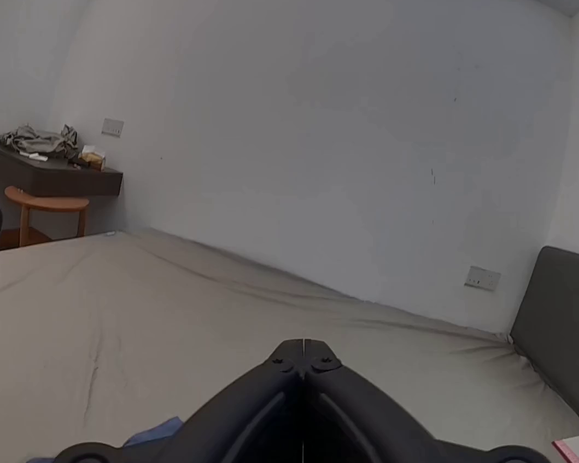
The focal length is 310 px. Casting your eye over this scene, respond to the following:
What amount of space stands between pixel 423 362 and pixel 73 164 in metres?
1.852

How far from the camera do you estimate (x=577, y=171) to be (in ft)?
3.275

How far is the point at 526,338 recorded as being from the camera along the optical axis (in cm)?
107.1

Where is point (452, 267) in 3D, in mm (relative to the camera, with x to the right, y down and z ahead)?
(757, 177, 1312)

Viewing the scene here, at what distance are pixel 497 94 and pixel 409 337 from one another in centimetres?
119.5

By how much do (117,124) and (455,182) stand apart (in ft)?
6.174

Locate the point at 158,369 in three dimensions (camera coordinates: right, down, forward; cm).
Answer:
(-29.2, 30.8, 61.2)

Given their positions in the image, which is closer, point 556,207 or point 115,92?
point 556,207

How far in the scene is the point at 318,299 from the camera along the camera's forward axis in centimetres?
128.2

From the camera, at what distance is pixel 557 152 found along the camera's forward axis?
1123mm

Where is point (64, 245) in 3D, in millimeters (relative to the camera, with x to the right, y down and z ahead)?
(-888, 69, 1024)

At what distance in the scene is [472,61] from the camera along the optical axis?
46.23 inches

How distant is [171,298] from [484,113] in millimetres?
1526

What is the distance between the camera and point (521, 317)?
3.846ft

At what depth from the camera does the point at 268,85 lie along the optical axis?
4.605ft

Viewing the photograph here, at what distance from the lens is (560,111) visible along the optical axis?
1.089 m

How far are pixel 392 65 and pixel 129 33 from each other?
1606mm

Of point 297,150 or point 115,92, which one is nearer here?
point 297,150

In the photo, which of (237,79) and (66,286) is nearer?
(66,286)

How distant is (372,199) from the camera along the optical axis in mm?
1362

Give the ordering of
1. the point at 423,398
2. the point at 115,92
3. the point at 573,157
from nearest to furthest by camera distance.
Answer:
1. the point at 423,398
2. the point at 573,157
3. the point at 115,92

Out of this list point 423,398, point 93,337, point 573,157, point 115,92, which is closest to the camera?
point 93,337

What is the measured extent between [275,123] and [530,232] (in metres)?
1.361
